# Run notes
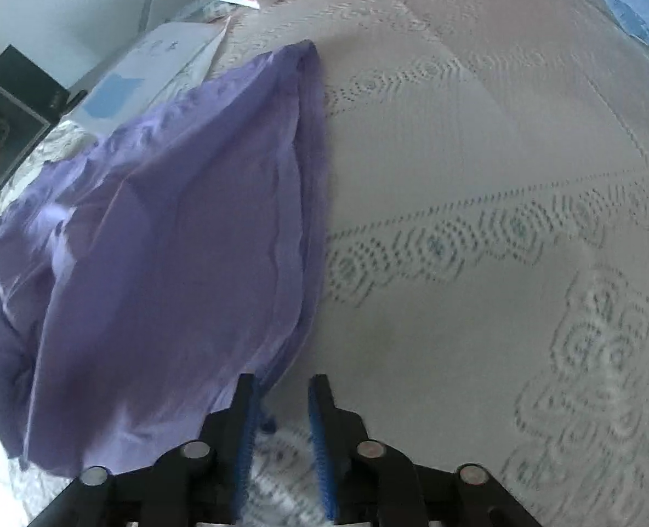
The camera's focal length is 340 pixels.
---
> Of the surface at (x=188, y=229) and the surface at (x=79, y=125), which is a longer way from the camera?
the surface at (x=79, y=125)
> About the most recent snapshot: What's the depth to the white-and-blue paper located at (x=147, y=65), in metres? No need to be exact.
approximately 0.31 m
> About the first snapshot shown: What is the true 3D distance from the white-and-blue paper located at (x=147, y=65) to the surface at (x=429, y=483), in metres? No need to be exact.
approximately 0.44 m
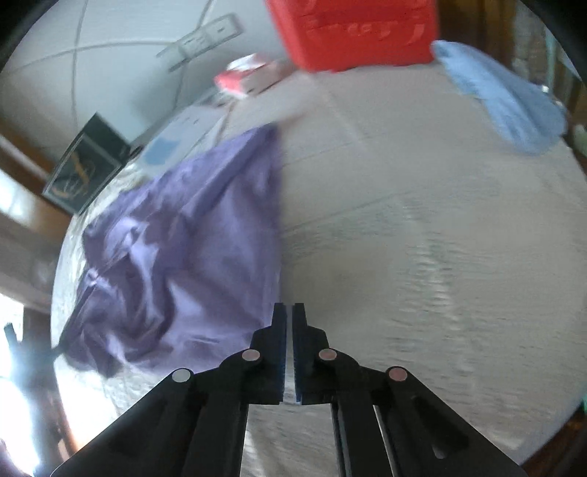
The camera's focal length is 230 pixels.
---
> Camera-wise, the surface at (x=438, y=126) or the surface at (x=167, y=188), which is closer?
the surface at (x=438, y=126)
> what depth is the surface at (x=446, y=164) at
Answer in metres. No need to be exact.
approximately 0.20 m
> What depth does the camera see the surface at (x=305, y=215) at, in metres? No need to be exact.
approximately 0.23 m
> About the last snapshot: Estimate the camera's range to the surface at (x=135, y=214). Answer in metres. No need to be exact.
approximately 0.34 m
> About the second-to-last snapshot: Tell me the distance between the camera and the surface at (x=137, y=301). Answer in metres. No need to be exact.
approximately 0.18 m
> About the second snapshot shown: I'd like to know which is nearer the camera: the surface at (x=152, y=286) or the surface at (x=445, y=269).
the surface at (x=445, y=269)
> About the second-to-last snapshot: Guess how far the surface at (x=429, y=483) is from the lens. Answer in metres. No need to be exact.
approximately 0.06 m
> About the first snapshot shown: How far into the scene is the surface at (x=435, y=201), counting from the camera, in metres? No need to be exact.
approximately 0.17 m
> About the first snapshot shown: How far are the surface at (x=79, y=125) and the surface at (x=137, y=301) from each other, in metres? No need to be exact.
approximately 0.30 m
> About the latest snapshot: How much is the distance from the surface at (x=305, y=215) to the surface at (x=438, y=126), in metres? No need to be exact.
approximately 0.22 m
